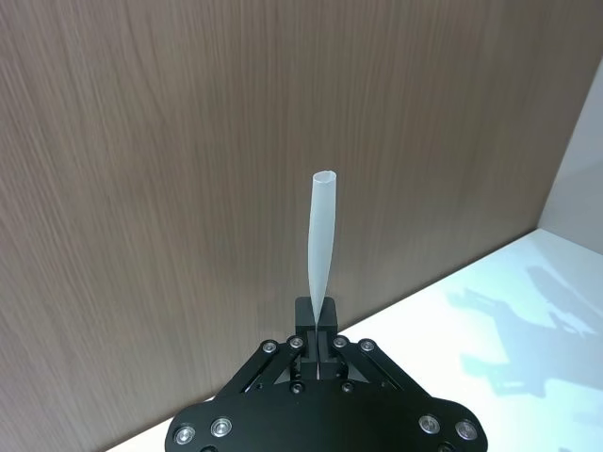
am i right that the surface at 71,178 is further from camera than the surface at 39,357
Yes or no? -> No.
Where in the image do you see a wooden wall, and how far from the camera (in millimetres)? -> 187,140, 270 mm
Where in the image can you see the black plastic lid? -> No black plastic lid in view, so I can't say.
